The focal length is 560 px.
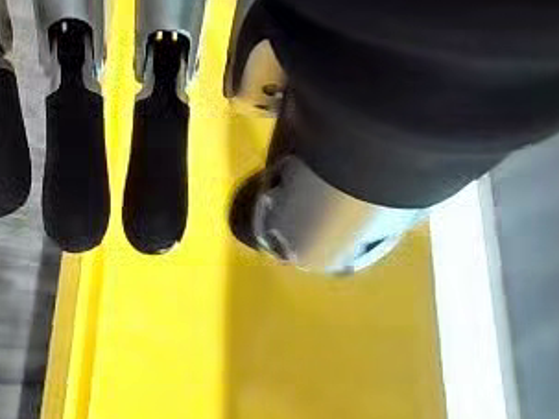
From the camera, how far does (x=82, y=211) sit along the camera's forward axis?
12.7cm

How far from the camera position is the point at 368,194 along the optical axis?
8.7cm

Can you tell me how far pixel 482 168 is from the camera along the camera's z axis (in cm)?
7.5

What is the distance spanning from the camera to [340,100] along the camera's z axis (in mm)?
67

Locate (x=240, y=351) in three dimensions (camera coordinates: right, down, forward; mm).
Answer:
(-36, 118, 487)

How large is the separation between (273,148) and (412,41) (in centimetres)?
4.7

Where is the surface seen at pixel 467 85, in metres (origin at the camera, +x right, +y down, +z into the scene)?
(0.019, -0.013, 0.060)

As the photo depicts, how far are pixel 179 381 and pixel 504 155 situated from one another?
1.365 ft

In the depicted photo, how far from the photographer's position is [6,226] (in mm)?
569

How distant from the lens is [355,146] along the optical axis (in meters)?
0.076

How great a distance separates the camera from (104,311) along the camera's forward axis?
42.2 centimetres

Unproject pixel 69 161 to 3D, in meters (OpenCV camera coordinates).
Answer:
(-0.049, -0.011, 0.124)

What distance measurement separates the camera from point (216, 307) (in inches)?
18.93

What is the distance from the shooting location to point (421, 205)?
90mm
